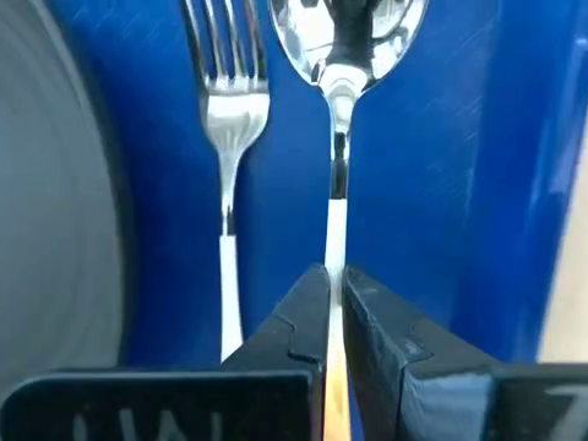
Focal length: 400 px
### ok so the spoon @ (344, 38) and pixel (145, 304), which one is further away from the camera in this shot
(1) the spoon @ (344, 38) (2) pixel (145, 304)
(2) pixel (145, 304)

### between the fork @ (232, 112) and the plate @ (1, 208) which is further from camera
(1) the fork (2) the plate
(2) the plate

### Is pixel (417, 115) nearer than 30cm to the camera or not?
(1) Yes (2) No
(1) Yes

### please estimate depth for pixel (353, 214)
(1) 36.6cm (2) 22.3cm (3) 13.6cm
(3) 13.6cm

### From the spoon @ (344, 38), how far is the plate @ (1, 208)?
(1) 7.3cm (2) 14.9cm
(2) 14.9cm

